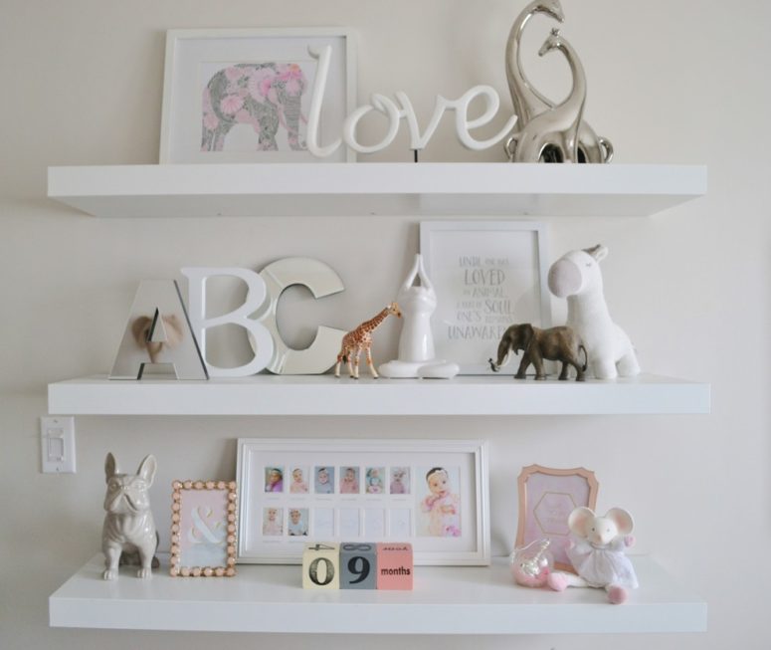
Q1. Measure longest side of the framed baby portrait near (x=363, y=498). (in meters) Answer in a sentence.
A1. Lengthwise, the framed baby portrait near (x=363, y=498) comes in at around 0.46 m.

Q2. How long is the toy giraffe figurine near (x=362, y=342) physically? (in meters) Answer in a sentence.
A2. In real life, the toy giraffe figurine near (x=362, y=342) is about 0.16 m long.

Q3. gripper aperture needed for the toy giraffe figurine near (x=362, y=342)? (in meters) Answer in a sentence.
A3. The width across the toy giraffe figurine near (x=362, y=342) works out to 0.09 m.

